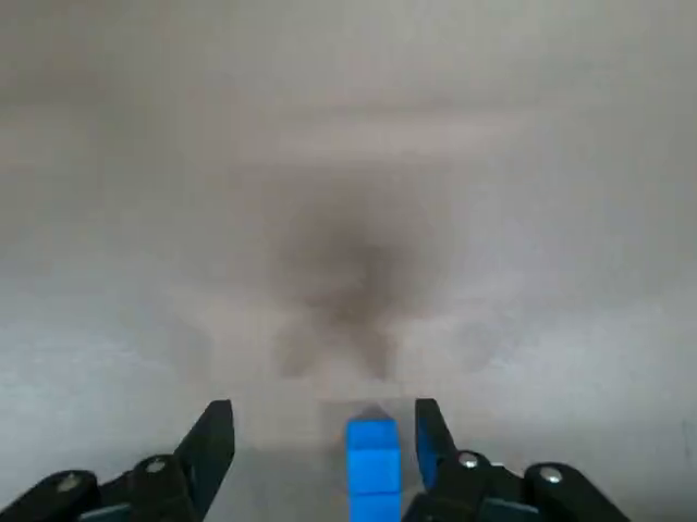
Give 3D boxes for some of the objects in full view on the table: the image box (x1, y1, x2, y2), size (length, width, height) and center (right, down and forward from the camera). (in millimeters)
- blue block: [346, 419, 401, 495]; [20, 19, 23]; [9, 76, 167] mm

